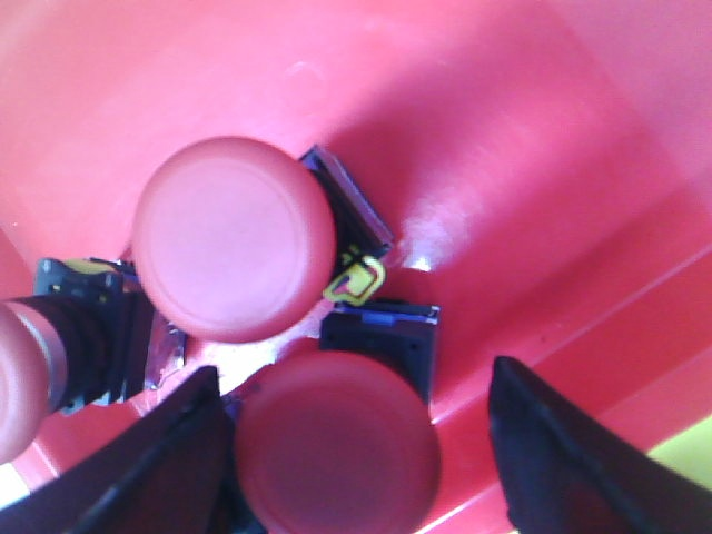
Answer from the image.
Q: Given point <67, 238> and point <514, 261>, return the one closer to the camera.
1) point <514, 261> 2) point <67, 238>
A: 1) point <514, 261>
Q: At what distance from the camera does point <206, 322> appear?
1) 179 mm 2) 100 mm
A: 2) 100 mm
Q: Not the pixel distance, the real one: how far is point <67, 238> from point <508, 504>?
1) 161 mm 2) 332 mm
A: 1) 161 mm
